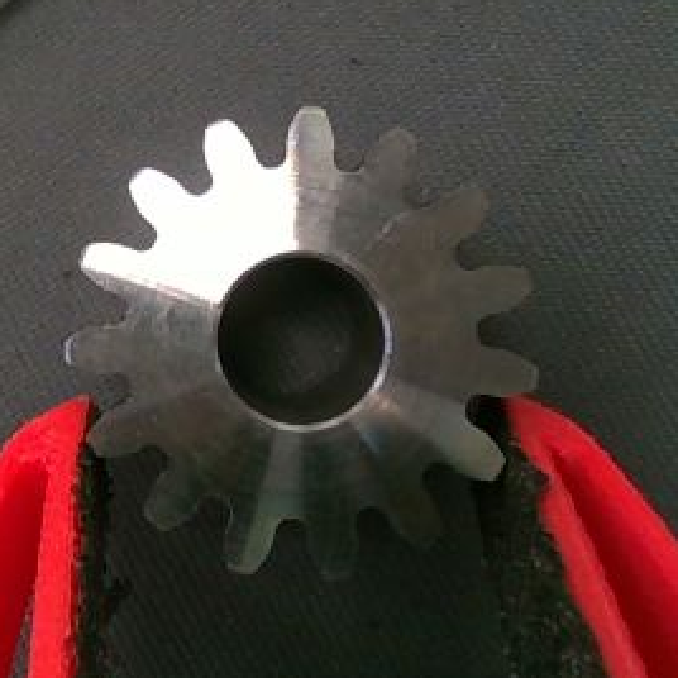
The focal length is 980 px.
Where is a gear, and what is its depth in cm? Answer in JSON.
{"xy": [325, 456], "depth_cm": 8.3}
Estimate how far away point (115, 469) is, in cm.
10.6
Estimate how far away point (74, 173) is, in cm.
11.1
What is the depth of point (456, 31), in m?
0.112
